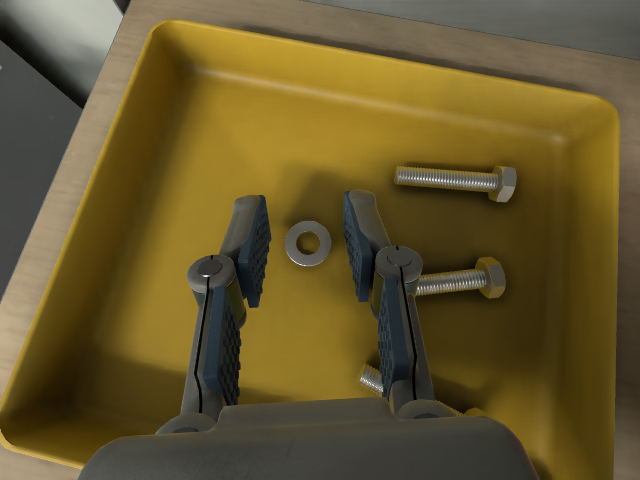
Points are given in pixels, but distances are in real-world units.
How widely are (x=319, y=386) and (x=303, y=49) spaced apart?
16.5cm

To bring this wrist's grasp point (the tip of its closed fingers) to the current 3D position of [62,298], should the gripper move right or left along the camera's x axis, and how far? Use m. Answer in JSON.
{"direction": "left", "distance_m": 0.105}

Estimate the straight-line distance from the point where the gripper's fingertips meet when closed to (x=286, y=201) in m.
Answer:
0.04

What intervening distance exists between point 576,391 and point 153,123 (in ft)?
0.79

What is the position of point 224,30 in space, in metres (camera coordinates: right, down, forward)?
(-0.048, -0.104, 0.159)

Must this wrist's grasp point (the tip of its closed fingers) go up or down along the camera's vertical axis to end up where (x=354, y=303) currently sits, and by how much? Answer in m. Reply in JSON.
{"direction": "down", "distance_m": 0.034}

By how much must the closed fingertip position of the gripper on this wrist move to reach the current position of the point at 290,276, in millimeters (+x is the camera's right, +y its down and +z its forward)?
(-9, 21, 28)

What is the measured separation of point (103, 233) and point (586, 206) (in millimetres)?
232

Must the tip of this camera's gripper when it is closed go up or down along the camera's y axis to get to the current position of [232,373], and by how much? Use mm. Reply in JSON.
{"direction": "down", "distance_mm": 39}

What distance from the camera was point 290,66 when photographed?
0.567 feet

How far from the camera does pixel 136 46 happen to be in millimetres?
199

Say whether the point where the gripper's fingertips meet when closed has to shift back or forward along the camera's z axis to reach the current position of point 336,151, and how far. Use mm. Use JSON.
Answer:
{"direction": "forward", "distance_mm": 43}

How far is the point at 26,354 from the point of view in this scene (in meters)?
0.13

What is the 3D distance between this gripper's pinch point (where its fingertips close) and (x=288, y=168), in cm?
5.6

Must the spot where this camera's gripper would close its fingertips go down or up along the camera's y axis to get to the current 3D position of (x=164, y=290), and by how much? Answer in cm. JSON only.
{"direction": "down", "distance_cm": 2.8}

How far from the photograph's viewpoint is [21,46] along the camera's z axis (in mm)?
381

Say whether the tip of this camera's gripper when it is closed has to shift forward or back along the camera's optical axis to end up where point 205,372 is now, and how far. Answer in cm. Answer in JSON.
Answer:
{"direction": "back", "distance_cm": 6.2}

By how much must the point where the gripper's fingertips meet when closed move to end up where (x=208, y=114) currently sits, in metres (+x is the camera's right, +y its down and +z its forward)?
(-0.059, -0.070, 0.048)

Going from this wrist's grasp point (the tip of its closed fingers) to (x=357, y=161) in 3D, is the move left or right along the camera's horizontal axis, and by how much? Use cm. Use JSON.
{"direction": "right", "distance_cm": 2.7}

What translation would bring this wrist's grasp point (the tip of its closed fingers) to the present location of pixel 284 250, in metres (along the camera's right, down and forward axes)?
(-0.013, 0.008, 0.031)
